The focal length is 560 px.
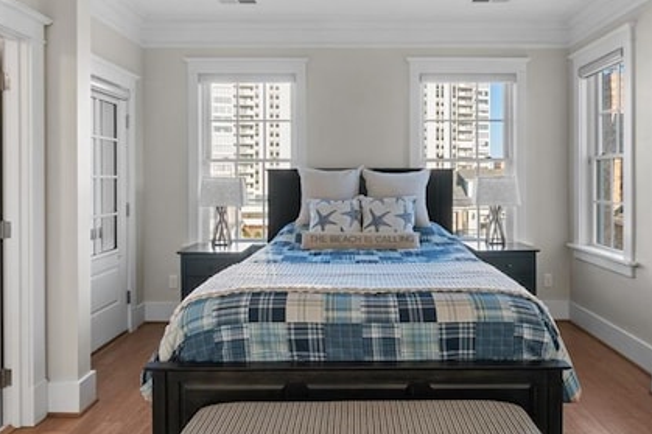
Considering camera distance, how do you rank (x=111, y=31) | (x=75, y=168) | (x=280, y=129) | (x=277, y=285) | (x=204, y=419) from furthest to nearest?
1. (x=280, y=129)
2. (x=111, y=31)
3. (x=75, y=168)
4. (x=277, y=285)
5. (x=204, y=419)

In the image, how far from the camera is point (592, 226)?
4556 millimetres

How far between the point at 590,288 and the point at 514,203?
922 millimetres

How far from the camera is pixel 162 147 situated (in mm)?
5005

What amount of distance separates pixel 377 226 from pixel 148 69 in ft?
8.34

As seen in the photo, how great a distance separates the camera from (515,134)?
4.86m

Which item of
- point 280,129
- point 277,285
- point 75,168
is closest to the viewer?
point 277,285

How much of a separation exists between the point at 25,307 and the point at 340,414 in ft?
6.34

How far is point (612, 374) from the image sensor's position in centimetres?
364

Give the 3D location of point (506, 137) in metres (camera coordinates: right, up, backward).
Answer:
(1.63, 0.72, -4.93)

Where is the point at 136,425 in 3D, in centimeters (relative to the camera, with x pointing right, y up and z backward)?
(-99, -108, -312)

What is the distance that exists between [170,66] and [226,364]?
3431mm

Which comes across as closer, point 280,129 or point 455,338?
point 455,338

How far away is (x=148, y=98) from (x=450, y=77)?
8.72 ft

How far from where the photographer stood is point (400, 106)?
4817 mm

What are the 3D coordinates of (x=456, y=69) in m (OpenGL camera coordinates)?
(1.15, 1.30, -4.78)

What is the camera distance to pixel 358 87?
4829 millimetres

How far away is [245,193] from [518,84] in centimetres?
257

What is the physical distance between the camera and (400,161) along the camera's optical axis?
486 cm

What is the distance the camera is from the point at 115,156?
4645 millimetres

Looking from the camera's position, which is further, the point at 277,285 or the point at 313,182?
the point at 313,182

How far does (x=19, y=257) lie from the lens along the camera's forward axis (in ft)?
10.0
